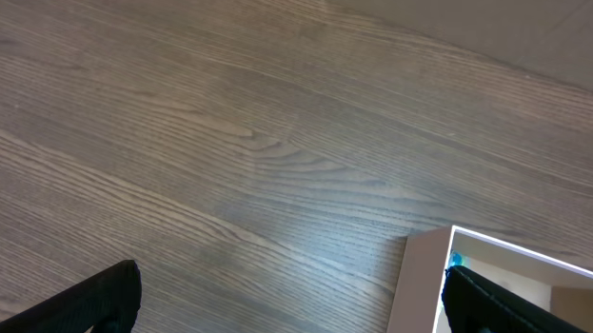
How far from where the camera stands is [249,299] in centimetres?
35.1

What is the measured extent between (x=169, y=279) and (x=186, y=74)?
0.272 meters

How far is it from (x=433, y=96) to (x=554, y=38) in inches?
6.47

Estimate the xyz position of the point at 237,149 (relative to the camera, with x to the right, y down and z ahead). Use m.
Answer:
(-0.077, -0.022, 0.405)

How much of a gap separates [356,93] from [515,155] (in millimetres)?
237

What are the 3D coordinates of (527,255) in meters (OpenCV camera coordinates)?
(0.218, 0.084, 0.289)

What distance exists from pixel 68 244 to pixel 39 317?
0.369 meters

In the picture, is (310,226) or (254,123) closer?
(310,226)

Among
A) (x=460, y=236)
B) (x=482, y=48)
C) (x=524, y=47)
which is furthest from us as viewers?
(x=482, y=48)

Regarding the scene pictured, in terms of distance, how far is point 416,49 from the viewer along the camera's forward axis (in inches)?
18.66

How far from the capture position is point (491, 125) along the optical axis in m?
0.441

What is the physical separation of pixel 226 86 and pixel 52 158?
237mm

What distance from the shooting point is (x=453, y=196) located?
405 mm

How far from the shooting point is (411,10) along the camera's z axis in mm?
450

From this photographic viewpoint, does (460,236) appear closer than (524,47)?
Yes

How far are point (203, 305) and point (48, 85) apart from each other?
362 mm

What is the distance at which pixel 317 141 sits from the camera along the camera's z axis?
1.365ft

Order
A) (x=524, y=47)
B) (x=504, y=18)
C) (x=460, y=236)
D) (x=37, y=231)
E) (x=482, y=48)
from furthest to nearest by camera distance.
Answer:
(x=482, y=48) > (x=524, y=47) > (x=504, y=18) > (x=37, y=231) > (x=460, y=236)

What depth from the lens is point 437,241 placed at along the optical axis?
30.7cm

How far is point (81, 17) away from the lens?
0.453 m

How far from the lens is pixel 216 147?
40.3 centimetres

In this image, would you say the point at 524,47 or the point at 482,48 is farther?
the point at 482,48

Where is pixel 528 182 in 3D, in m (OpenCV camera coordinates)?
(0.316, 0.021, 0.417)
